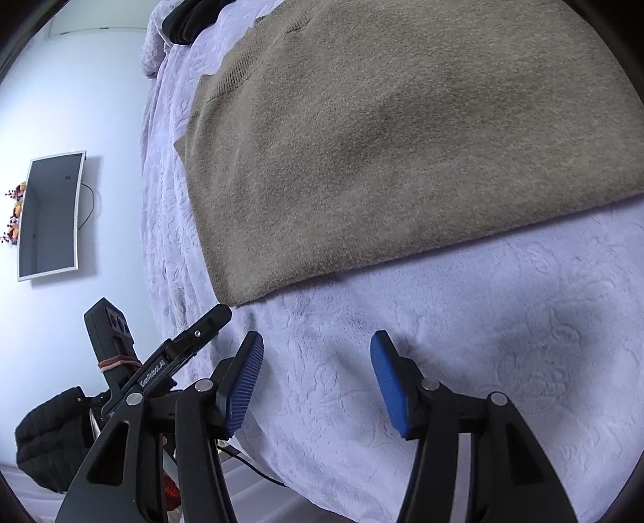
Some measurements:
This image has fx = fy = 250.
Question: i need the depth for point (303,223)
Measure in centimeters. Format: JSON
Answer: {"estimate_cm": 15.1}

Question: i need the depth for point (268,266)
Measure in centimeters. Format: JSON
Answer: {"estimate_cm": 17.9}

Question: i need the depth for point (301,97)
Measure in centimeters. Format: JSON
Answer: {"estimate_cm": 13.1}

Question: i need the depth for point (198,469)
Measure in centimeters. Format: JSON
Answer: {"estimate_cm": 4.1}

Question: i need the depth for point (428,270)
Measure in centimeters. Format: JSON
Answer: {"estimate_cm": 11.6}

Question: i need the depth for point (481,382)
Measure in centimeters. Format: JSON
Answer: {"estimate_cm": 9.7}

